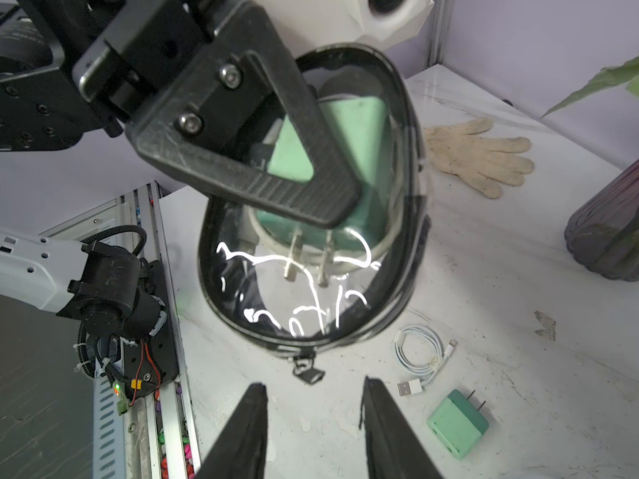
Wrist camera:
Point <202, 175> further away than point <566, 252>?
no
Work out how far point <390, 453> is from the camera's viewpoint.
around 2.6 inches
Tell me how far into the scene point <623, 224> sits, measured from the camera.
around 13.4 inches
distance from point <160, 448> to point <390, 453>?
around 16.3 inches
